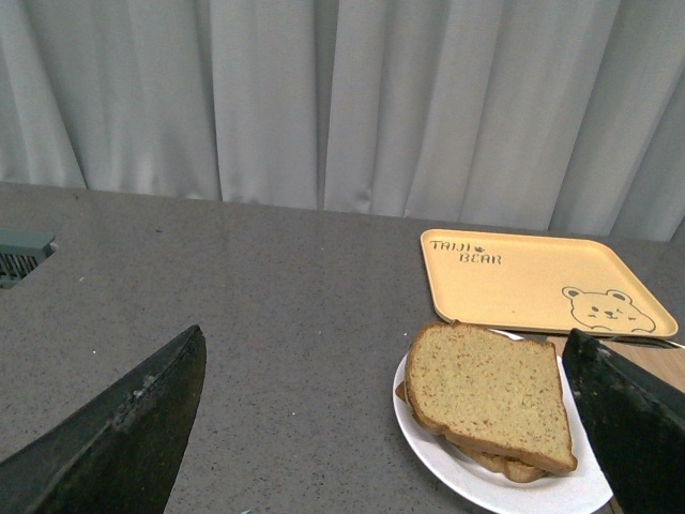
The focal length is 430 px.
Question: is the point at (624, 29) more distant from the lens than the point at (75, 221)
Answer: no

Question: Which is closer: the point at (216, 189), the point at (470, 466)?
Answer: the point at (470, 466)

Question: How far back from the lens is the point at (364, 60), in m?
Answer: 0.613 meters

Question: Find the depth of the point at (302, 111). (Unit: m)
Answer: 0.670 meters

